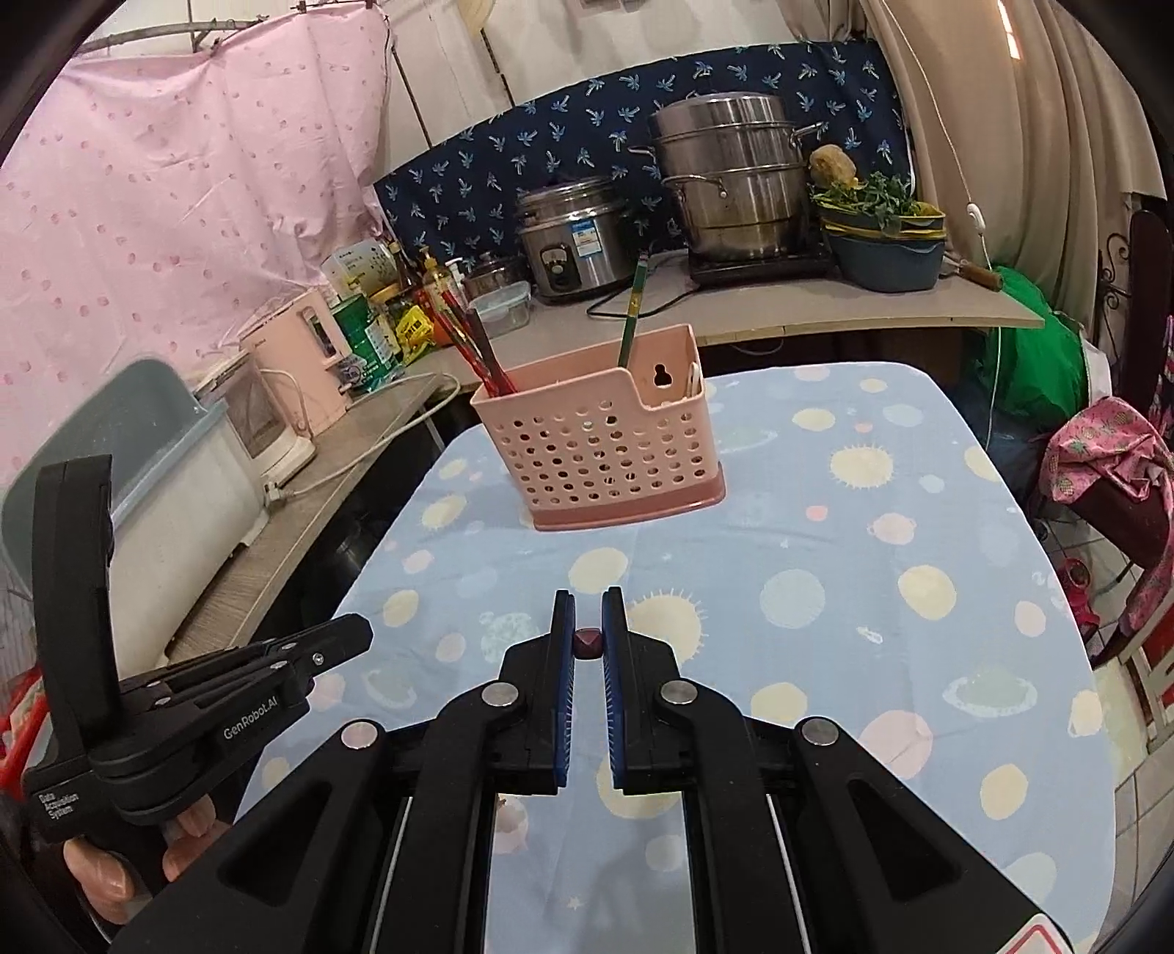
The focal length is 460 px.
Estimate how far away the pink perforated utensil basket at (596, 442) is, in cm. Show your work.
Real size ≈ 17.7 cm
Edge pixels: (505, 461), (708, 411)
Apparent size = sqrt((708 - 505)^2 + (461 - 411)^2) = 209 px
Distance from the camera = focal length * real size / apparent size = 460 * 17.7 / 209 = 39.0 cm
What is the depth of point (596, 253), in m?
0.830
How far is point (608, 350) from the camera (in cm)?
37.2
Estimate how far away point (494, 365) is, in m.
0.389
